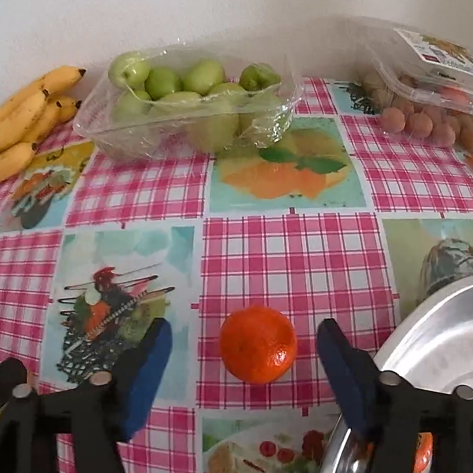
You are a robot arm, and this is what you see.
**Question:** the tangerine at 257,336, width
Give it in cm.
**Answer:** Looks like 3.7 cm.

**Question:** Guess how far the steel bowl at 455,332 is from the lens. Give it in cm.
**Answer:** Somewhere near 13.8 cm.

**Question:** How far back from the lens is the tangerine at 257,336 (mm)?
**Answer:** Estimated at 124 mm.

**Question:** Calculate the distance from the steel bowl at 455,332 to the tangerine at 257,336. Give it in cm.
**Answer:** About 13.3 cm apart.

